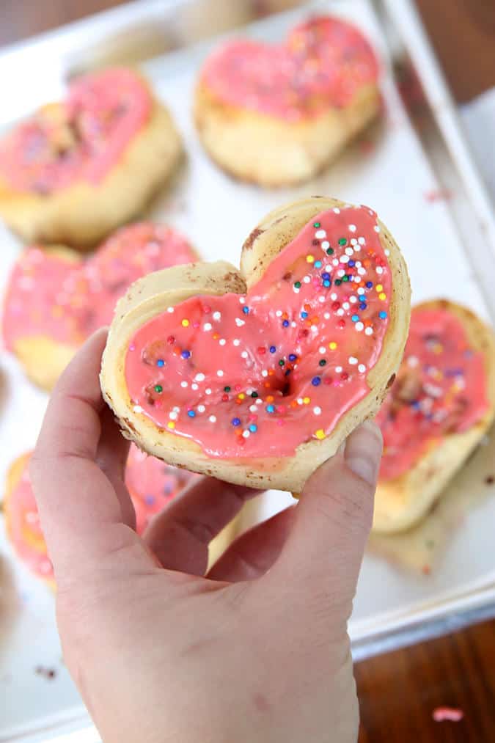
How much does the heart-shaped pastry held in hand located at (264, 347) measure along its longest side? A rough figure will do. 9 centimeters
